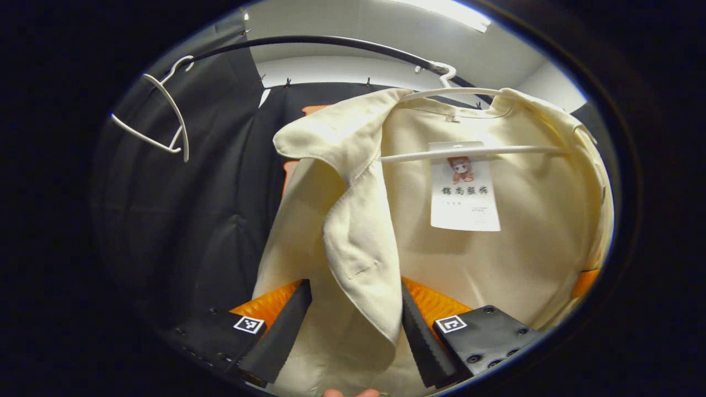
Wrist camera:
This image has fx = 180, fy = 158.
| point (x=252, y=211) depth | 0.767 m. |
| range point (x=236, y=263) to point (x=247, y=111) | 0.977 m. |
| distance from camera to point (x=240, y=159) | 0.799 m. |
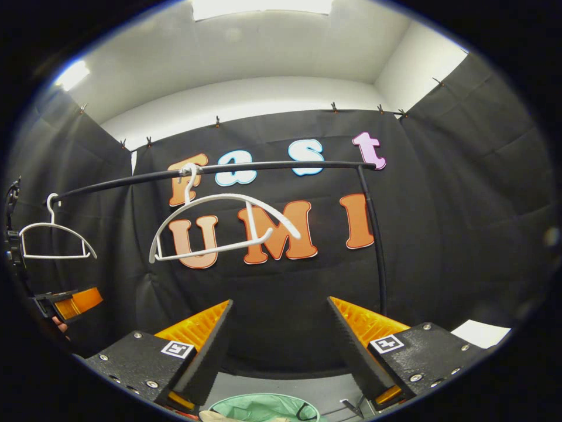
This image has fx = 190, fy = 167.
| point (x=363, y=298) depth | 0.805 m. |
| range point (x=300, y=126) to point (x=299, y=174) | 0.557 m. |
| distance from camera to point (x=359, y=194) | 1.083 m. |
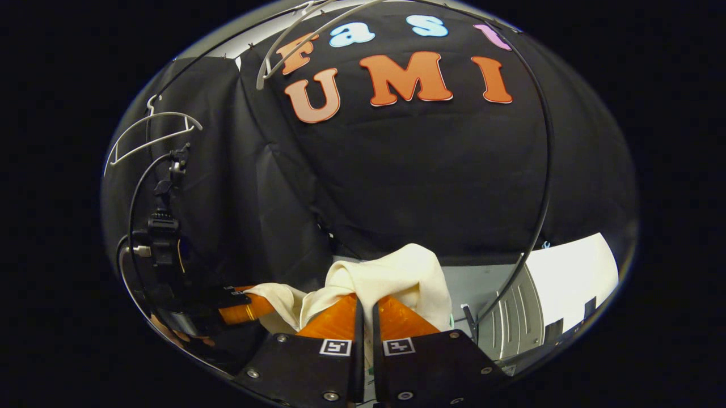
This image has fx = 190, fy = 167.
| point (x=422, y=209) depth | 0.843 m. |
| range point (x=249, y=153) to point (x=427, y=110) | 0.883 m. |
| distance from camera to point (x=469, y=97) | 0.546 m. |
